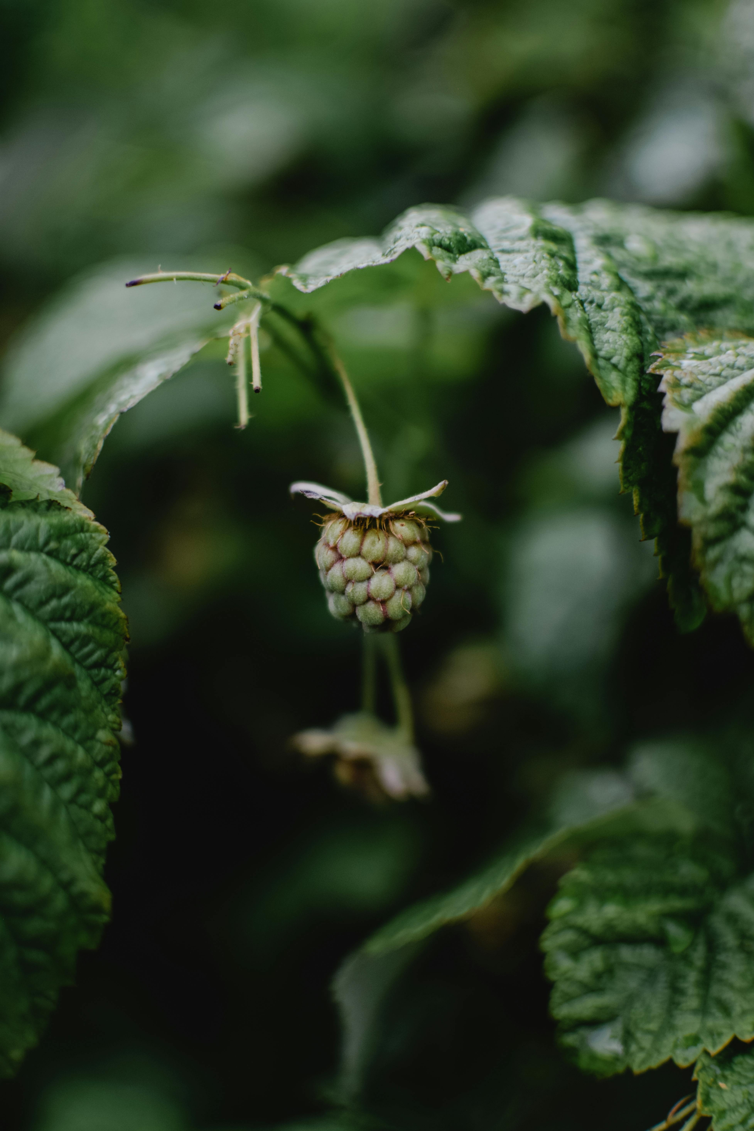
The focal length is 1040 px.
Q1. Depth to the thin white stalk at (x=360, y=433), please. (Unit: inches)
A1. Estimated at 4.4 inches.

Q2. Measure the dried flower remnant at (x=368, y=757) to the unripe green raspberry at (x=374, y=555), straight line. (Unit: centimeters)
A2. Just about 4.1 centimeters.

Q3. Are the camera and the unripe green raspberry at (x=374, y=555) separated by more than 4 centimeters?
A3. Yes

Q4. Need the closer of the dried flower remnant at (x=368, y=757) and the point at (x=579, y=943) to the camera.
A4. The point at (x=579, y=943), I think.

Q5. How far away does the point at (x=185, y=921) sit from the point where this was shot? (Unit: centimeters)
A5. The depth is 16.5 centimeters.

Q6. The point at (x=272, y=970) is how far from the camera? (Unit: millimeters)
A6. Roughly 160 millimeters from the viewpoint.

